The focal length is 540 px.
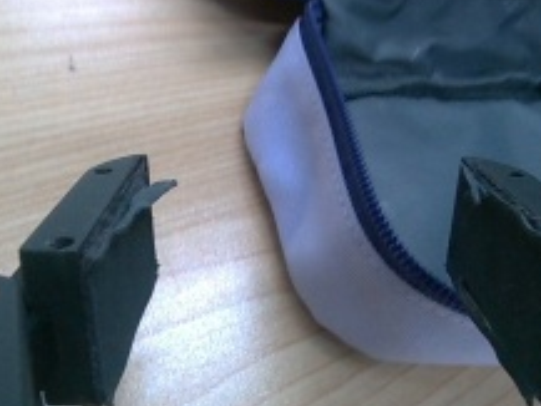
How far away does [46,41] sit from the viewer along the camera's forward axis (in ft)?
0.58

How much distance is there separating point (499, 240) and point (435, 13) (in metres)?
0.15

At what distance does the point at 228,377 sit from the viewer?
133 millimetres

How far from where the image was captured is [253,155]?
168mm

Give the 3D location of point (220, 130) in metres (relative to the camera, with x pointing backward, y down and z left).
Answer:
(-0.177, -0.024, 0.016)

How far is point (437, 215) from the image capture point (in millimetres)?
171

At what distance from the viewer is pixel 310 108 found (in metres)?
0.14

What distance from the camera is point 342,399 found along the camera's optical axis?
13.8 cm

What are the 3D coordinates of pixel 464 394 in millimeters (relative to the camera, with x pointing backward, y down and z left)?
(-148, 53, -53)

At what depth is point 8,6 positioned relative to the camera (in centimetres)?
18.1

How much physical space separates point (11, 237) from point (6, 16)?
0.278 ft

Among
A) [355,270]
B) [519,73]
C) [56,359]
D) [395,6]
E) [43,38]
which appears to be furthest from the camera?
[519,73]

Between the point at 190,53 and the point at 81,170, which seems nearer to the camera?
the point at 81,170

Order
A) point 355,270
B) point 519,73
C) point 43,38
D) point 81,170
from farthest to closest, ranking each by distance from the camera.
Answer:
point 519,73, point 43,38, point 81,170, point 355,270

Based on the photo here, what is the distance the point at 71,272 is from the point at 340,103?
0.277 feet

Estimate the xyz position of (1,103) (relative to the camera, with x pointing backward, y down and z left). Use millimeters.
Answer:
(-159, -29, 79)

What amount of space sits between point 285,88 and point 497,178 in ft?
0.25

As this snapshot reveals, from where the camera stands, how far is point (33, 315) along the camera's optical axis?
7.3 centimetres

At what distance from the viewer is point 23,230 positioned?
0.14 m

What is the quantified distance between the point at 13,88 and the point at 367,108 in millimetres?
119

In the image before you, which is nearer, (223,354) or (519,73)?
(223,354)

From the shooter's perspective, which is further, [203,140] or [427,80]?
[427,80]

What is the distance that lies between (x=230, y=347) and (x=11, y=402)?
0.09 meters
